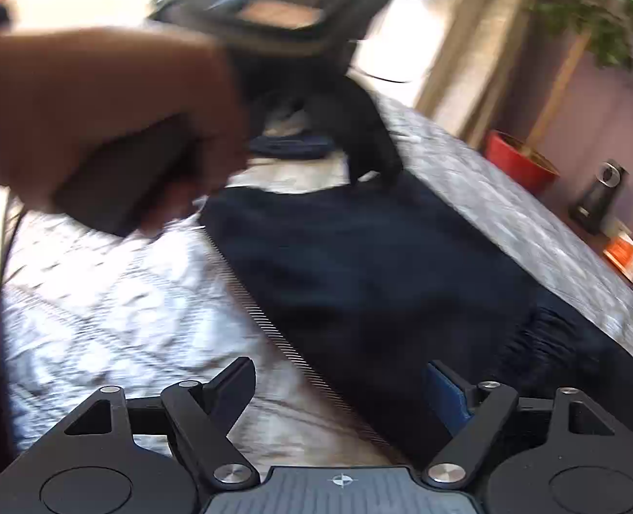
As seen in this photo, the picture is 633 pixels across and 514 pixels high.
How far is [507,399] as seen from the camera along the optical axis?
7.6 cm

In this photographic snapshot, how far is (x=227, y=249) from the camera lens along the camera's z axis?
0.235 meters

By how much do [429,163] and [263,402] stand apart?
0.405 m

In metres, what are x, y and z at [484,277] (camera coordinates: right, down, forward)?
(0.147, 0.016, 0.294)

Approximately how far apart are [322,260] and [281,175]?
11.7cm

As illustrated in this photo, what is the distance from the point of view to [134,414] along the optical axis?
7.5 centimetres

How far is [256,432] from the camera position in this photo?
155 mm

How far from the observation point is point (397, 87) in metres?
1.063

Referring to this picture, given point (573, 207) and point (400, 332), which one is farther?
point (573, 207)

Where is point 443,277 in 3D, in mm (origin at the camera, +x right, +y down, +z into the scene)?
(101, 16, 277)

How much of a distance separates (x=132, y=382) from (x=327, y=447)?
3.92 inches

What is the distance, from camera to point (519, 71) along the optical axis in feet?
3.415

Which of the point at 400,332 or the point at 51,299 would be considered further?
the point at 400,332

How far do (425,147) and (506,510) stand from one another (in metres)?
0.537

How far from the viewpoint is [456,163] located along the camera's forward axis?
506 mm

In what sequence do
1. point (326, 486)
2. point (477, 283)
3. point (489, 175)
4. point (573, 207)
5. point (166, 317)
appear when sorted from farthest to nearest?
point (573, 207) → point (489, 175) → point (477, 283) → point (166, 317) → point (326, 486)

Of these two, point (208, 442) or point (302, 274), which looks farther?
point (302, 274)

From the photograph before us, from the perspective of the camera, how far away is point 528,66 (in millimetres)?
1010

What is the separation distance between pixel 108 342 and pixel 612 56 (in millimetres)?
992

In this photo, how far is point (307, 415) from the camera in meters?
0.168

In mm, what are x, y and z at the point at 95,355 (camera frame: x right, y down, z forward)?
(-114, 47, 156)

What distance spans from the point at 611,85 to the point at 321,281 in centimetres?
127.8

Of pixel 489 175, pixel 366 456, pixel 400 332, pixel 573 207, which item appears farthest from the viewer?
pixel 573 207
